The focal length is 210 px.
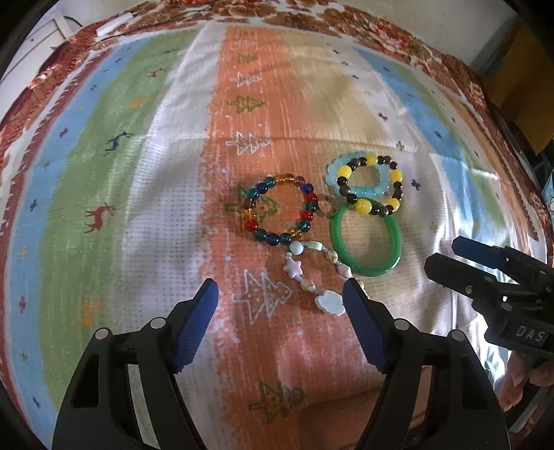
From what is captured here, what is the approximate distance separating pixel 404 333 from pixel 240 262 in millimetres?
115

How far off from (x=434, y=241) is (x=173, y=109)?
32.9cm

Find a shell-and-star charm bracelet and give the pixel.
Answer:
(313, 277)

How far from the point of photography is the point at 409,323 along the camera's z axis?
7.2cm

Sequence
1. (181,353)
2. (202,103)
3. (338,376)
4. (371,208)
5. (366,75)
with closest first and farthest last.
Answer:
(181,353) → (338,376) → (371,208) → (202,103) → (366,75)

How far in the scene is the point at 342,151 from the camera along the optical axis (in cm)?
20.9

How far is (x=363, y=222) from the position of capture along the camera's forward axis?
183mm

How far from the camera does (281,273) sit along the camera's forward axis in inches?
6.02

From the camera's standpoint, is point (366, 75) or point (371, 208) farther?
point (366, 75)

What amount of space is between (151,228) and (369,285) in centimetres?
18.1

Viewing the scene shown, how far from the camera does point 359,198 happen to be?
0.578 ft

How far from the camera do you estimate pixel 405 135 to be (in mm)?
249

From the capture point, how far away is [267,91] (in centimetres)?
23.0

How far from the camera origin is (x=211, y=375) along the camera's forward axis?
114 millimetres

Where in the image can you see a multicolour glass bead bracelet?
(278, 209)

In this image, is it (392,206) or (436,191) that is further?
(436,191)

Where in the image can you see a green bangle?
(366, 240)

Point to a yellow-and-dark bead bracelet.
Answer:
(372, 185)

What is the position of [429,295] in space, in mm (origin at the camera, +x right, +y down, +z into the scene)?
(150, 67, 168)

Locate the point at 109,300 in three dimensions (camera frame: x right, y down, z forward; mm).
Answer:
(-128, 54, 115)

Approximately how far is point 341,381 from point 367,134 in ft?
0.858

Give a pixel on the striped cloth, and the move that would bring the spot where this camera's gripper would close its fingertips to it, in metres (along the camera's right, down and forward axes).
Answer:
[103,172], offset (-0.173, -0.089, 0.018)
